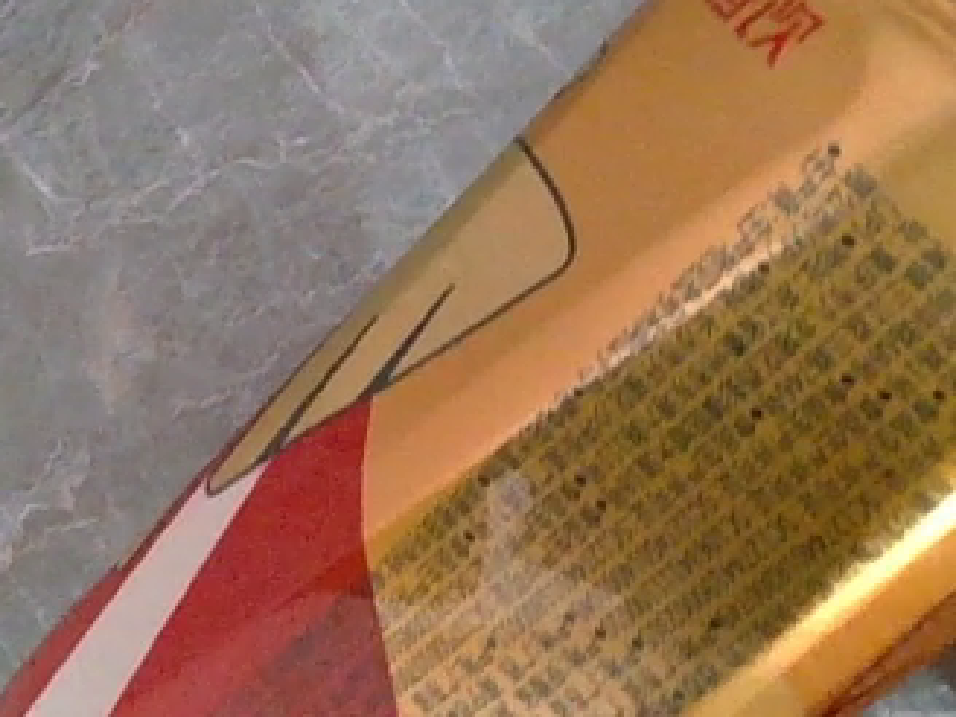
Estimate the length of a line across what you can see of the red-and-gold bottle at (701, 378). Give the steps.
Physical size ~ 6.0 cm
Endpoints: (520, 140), (916, 662)
Apparent size = sqrt((916 - 520)**2 + (662 - 140)**2) = 655 px
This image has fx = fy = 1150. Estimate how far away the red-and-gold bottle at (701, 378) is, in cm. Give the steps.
Distance from the camera = focal length * physical size / apparent size = 1150 * 6.0 / 655 = 10.5 cm
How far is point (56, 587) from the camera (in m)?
0.213
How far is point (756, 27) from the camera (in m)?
0.093
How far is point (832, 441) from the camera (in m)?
0.092
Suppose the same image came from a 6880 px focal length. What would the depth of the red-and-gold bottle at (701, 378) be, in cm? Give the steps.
Distance from the camera = focal length * physical size / apparent size = 6880 * 6.0 / 655 = 63.0 cm
